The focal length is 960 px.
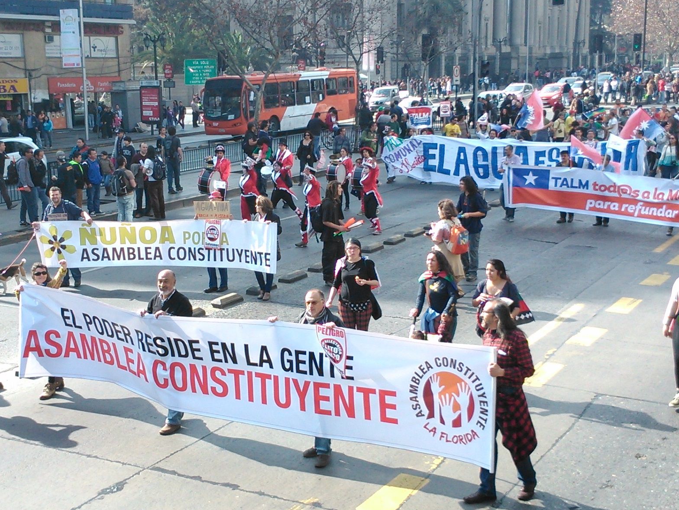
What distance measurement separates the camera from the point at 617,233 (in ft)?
60.5

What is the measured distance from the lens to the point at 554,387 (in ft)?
31.8

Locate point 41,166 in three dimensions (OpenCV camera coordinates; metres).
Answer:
(-6.26, -1.86, 20.35)

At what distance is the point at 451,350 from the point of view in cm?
697

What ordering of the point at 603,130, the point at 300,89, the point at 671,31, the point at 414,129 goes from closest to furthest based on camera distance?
the point at 603,130
the point at 414,129
the point at 300,89
the point at 671,31

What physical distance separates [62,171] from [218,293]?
314 inches

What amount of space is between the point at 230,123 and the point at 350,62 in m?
35.9

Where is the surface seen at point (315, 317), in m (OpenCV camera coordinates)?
(-0.20, 0.53, 8.16)

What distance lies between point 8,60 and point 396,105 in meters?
21.6

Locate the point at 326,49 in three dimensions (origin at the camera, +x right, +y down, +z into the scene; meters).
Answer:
(-0.96, -15.54, 72.50)

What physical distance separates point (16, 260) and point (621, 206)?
11311 mm

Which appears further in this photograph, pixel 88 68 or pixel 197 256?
pixel 88 68

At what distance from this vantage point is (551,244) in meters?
17.4

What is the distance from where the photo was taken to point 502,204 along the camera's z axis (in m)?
21.7

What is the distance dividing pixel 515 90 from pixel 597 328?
5108 cm

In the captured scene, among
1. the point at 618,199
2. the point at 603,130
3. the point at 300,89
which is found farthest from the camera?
the point at 300,89

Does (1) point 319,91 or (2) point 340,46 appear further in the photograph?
(2) point 340,46

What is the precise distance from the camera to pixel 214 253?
44.9ft

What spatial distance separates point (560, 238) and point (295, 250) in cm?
504

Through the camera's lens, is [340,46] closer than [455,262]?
No

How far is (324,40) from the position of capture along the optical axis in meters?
67.9

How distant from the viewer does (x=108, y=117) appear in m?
45.8

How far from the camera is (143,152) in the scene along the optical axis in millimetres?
21122
